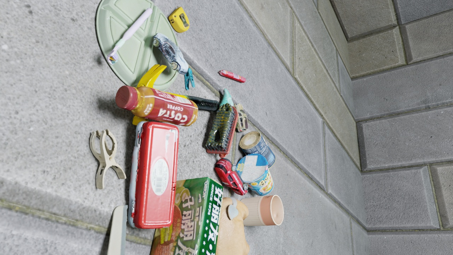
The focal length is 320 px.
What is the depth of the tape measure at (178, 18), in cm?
83.0
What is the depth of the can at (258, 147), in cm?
100.6
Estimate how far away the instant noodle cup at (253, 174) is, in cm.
96.4
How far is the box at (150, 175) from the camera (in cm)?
62.7
